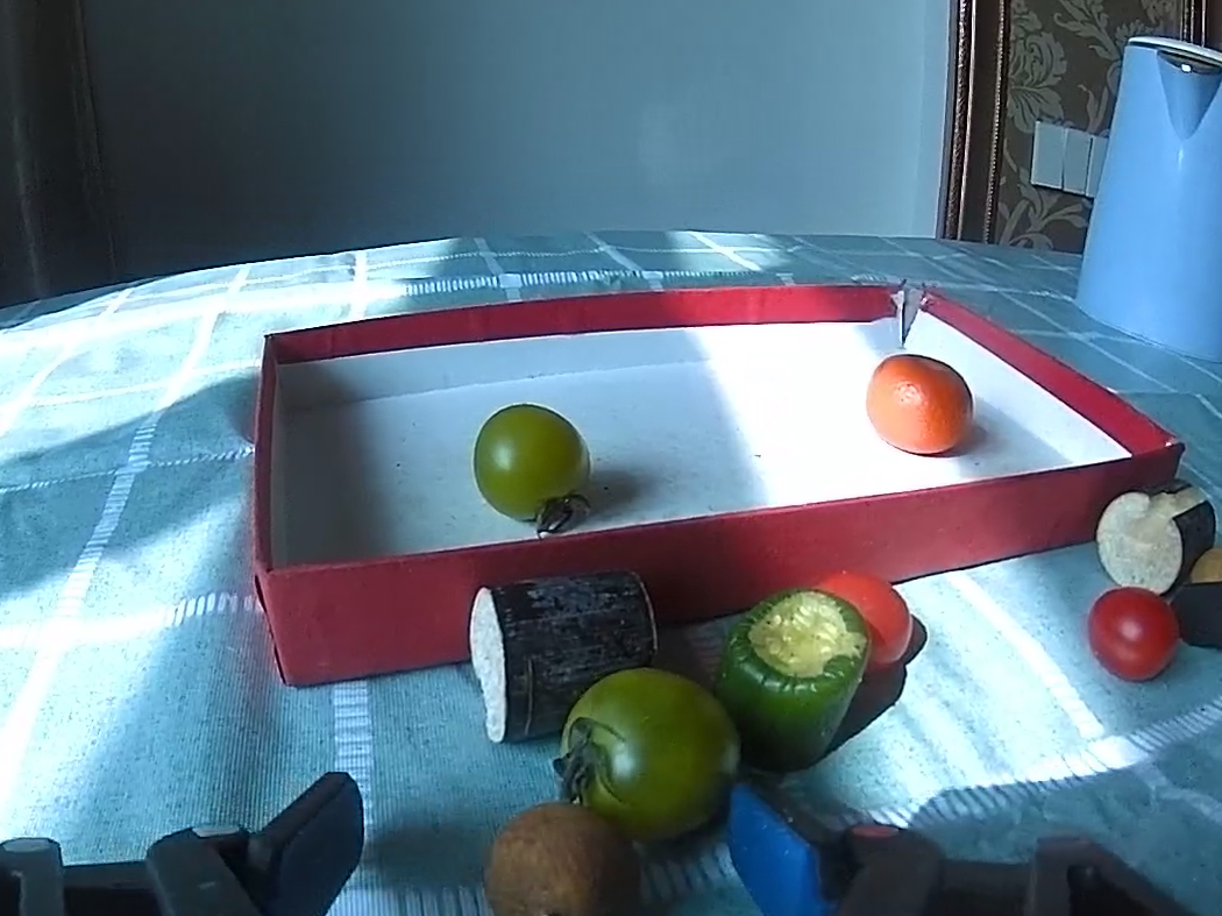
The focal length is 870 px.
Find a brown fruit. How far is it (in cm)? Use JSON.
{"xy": [560, 872], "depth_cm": 13.6}
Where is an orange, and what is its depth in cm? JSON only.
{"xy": [918, 403], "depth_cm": 30.1}
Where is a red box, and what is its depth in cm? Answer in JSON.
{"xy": [455, 604], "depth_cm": 20.1}
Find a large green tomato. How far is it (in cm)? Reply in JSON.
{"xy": [651, 755], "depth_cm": 15.5}
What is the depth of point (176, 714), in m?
0.192
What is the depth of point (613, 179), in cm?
109.3
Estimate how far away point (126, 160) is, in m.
1.084
